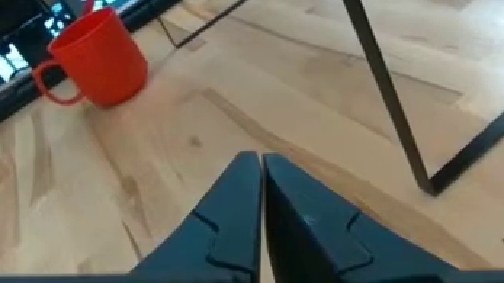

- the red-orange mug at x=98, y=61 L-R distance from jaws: left by 14.9cm
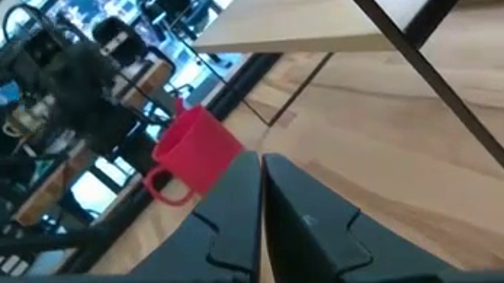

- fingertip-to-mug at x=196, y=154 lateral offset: left by 4.5cm
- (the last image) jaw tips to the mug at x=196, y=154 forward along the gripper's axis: 38.0cm
